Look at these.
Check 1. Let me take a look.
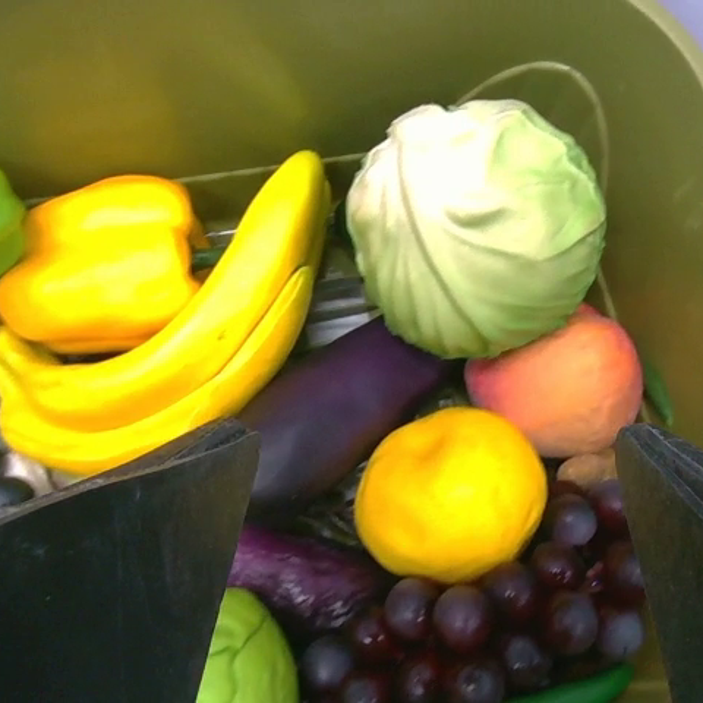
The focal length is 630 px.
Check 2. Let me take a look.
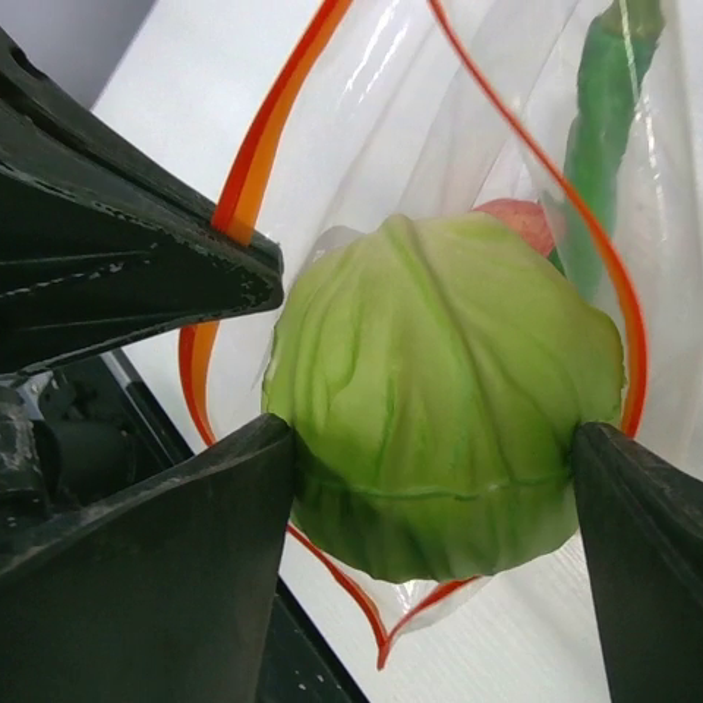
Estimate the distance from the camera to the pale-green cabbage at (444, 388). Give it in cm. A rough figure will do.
13

